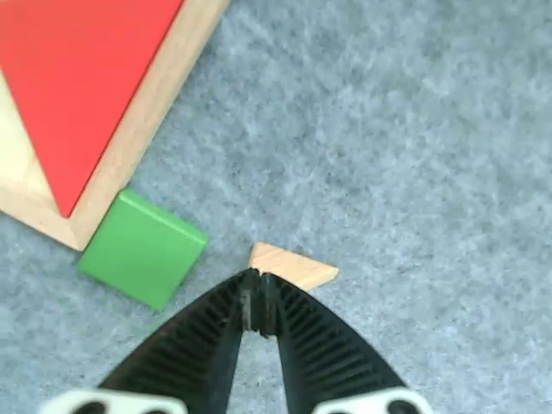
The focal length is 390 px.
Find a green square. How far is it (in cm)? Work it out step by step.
Pixel: (142, 250)
Edge pixels: (99, 227), (185, 275)
Size in pixels = √((185 - 99)² + (275 - 227)²) = 98 px
Real size ≈ 3.4 cm
Depth = focal length · real size / size in pixels = 390 · 3.4 / 98 = 13.5 cm
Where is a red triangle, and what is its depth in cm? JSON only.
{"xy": [78, 78], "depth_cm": 12.0}
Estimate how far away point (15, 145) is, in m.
0.133
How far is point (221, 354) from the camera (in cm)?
9.1
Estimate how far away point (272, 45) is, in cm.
12.7
